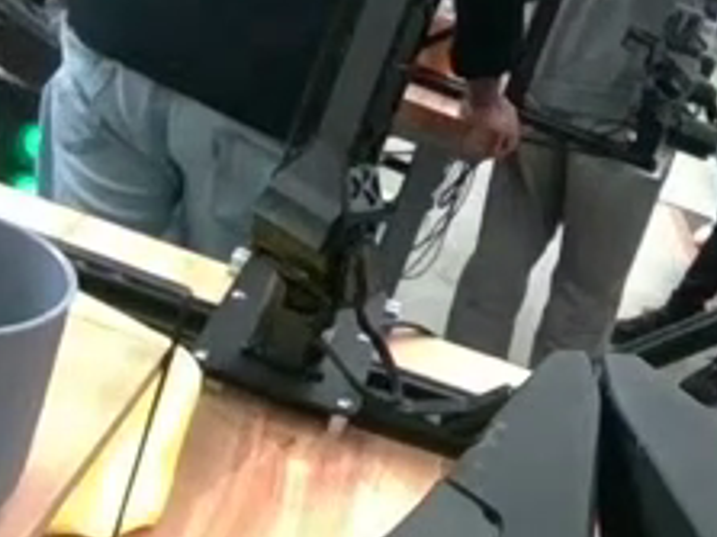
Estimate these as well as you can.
(1) Need to know the nearer one: the surface at (393, 368) or the surface at (110, 519). Reply in plain English.
Solution: In the depth comparison of the surface at (393, 368) and the surface at (110, 519), the closer one is the surface at (110, 519).
(2) Need to know the nearer one: the surface at (168, 326) or the surface at (91, 400). Reply in plain English.
Solution: In the depth comparison of the surface at (168, 326) and the surface at (91, 400), the closer one is the surface at (91, 400).
(3) Need to know the nearer one: the surface at (519, 522) or the surface at (335, 409). Reply in plain English.
Solution: In the depth comparison of the surface at (519, 522) and the surface at (335, 409), the closer one is the surface at (519, 522).
